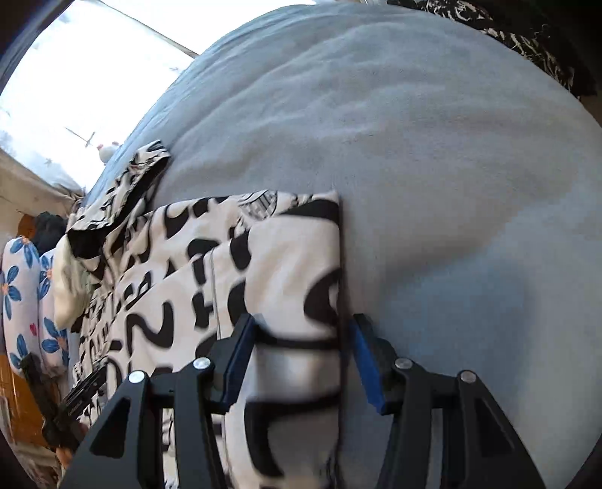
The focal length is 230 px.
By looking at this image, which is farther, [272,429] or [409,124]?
[409,124]

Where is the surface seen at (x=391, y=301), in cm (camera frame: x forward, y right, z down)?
(9.9, 4.1, 2.0)

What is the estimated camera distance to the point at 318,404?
0.086 metres

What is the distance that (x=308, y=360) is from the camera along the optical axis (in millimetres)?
92

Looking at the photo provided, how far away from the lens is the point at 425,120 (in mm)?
117

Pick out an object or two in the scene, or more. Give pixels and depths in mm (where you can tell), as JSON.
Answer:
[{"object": "black-and-white patterned cloth", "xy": [526, 41]}, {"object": "bed cover", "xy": [452, 187], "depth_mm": 99}]

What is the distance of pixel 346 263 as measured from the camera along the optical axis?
0.114m

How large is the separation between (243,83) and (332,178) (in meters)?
0.257

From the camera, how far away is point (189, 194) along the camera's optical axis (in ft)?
0.669

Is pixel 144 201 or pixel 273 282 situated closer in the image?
pixel 273 282

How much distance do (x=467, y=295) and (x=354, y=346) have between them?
0.056 metres

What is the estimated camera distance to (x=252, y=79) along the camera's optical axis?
9.74 inches

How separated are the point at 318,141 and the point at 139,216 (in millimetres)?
226

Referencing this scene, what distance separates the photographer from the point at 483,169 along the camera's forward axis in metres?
0.092

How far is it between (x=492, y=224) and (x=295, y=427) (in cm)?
13.4

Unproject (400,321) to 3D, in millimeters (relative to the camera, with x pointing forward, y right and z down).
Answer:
(94, 44, 29)

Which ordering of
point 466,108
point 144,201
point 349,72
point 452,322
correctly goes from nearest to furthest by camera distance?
point 452,322
point 466,108
point 349,72
point 144,201

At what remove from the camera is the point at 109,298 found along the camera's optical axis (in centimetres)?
25.4
